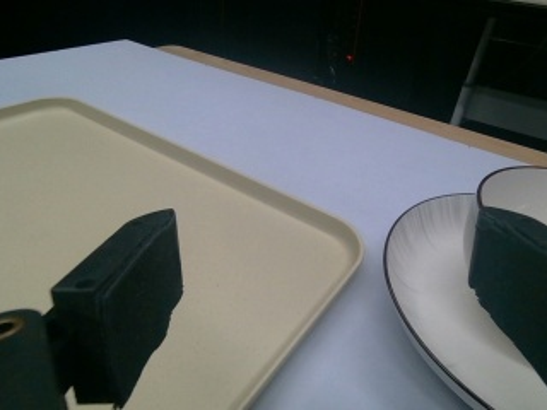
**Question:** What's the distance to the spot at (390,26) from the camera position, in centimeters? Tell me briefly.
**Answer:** From the lens, the spot at (390,26) is about 165 cm away.

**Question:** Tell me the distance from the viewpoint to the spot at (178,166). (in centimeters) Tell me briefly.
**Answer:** The camera is separated from the spot at (178,166) by 33 cm.

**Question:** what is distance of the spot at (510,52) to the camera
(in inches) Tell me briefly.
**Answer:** The spot at (510,52) has a depth from the camera of 55 in.

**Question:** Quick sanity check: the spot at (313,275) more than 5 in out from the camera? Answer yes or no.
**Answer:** Yes.

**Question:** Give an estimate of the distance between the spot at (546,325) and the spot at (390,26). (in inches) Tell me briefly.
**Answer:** The 3D distance between the spot at (546,325) and the spot at (390,26) comes to 73 in.

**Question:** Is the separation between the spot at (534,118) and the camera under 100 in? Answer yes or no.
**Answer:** Yes.

